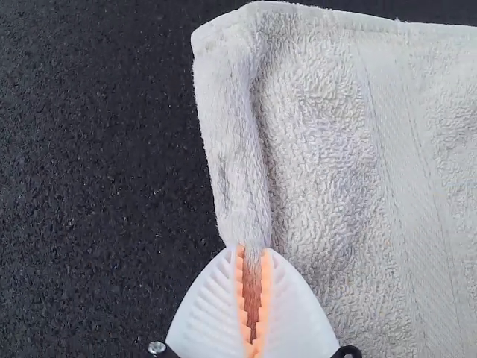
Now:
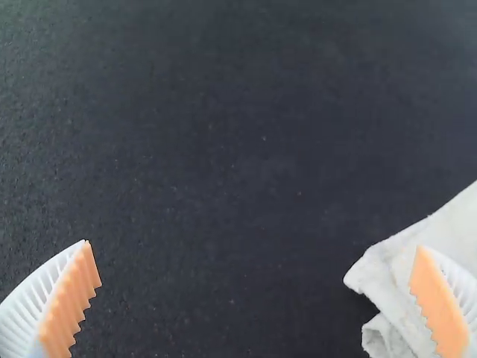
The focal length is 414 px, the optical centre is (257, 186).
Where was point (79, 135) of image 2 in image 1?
out of view
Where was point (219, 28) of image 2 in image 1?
out of view
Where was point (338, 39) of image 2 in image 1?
out of view
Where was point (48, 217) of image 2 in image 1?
out of view
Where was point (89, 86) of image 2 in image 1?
out of view
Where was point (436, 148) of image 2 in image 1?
out of view
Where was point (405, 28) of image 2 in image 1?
out of view
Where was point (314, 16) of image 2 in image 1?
out of view
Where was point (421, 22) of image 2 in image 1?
out of view
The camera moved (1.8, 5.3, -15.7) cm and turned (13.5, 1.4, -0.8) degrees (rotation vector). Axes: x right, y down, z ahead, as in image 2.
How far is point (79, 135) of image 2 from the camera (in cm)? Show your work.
Match in image 1: out of view, so can't triangulate
Depth by eye: about 27.1 cm
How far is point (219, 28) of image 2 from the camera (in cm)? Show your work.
Match in image 1: out of view, so can't triangulate
Depth by eye: about 35.3 cm
